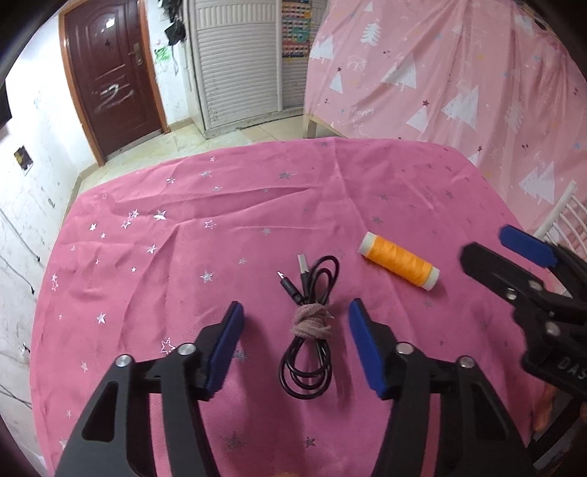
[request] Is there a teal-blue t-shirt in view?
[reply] no
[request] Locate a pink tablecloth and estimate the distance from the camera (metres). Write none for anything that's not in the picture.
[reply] [183, 228], 0.161 metres
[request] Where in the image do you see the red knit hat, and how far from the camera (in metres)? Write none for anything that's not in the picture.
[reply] none
